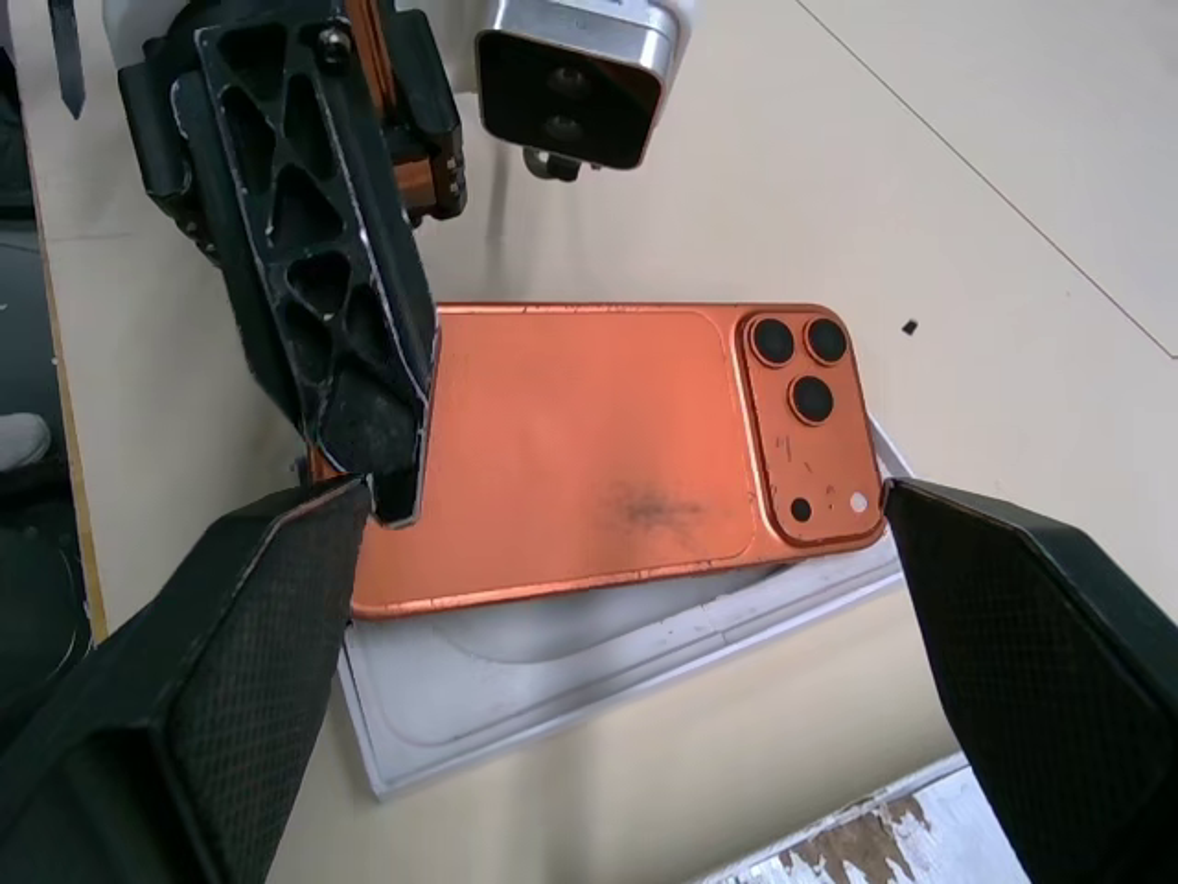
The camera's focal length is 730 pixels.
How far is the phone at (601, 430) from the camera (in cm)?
19.7
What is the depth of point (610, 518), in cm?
18.8
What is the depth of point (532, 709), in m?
0.19
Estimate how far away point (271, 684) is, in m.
0.07
